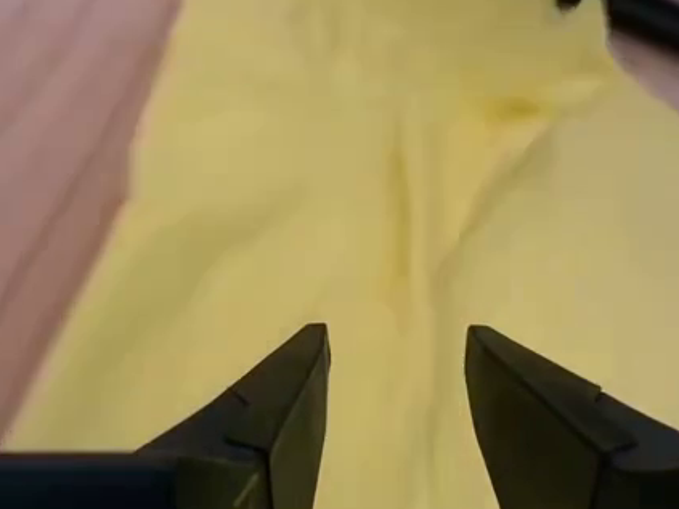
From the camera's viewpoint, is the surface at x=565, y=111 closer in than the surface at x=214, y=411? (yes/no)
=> no
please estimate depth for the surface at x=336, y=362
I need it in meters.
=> approx. 0.218 m
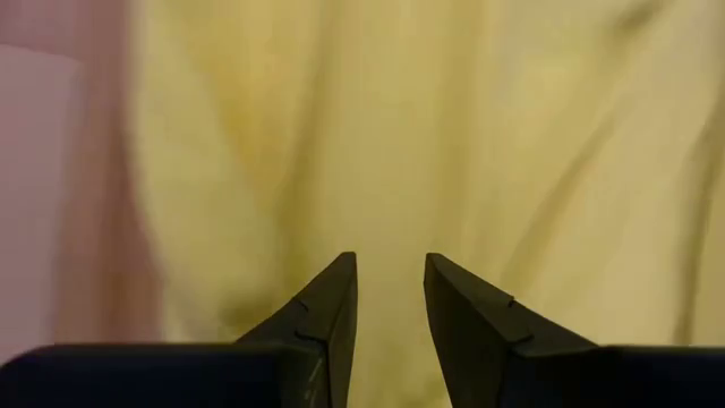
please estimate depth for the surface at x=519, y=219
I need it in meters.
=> approx. 0.166 m
